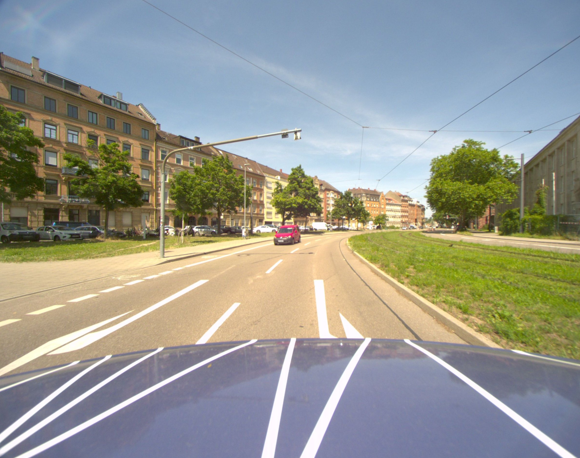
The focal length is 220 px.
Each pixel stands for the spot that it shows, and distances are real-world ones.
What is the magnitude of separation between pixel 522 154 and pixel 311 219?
59.2m

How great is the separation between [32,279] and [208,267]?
527 cm

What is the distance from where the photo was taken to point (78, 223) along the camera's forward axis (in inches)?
1077

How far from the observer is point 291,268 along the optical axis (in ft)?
28.8

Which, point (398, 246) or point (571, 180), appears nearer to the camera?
point (398, 246)

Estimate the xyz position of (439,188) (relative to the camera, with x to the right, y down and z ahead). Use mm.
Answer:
(28547, -7675, 41656)

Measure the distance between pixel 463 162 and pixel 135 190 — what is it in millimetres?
52267

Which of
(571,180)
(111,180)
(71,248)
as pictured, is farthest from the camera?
(571,180)

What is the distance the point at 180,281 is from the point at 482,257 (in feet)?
40.6

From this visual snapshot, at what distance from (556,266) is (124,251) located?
67.9ft

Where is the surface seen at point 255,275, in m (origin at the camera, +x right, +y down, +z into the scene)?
(-1.22, 1.64, 7.78)

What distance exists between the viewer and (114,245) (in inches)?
692

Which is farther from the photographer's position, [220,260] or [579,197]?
[579,197]

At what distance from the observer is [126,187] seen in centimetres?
1912

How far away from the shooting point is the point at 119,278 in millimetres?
7962

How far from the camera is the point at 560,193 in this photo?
2749 centimetres

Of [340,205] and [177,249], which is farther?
[340,205]

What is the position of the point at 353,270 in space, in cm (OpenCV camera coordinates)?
(237, 152, 812)

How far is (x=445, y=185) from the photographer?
3784cm

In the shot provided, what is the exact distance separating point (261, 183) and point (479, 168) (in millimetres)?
45896

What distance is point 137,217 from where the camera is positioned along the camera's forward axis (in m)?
35.5

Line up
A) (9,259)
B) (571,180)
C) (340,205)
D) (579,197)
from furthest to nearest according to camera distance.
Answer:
(340,205), (571,180), (579,197), (9,259)

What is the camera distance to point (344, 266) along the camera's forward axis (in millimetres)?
8929
